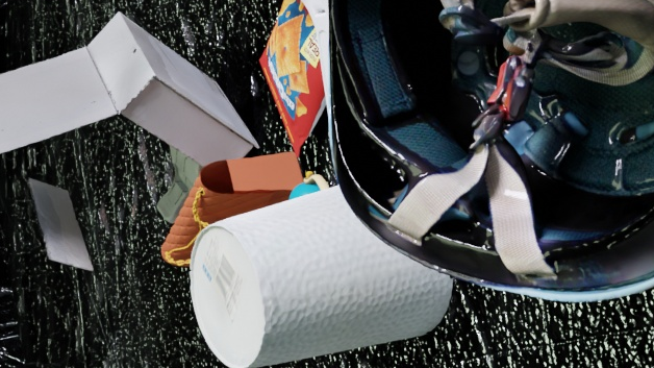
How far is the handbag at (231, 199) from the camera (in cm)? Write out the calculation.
Edges: (161, 249), (297, 158)
Actual size ~ 17.2 cm
Apparent size = sqrt((297 - 161)**2 + (249 - 158)**2) = 164 px
Focal length ~ 960 px
Distance from the camera = focal length * actual size / apparent size = 960 * 17.2 / 164 = 100.7 cm
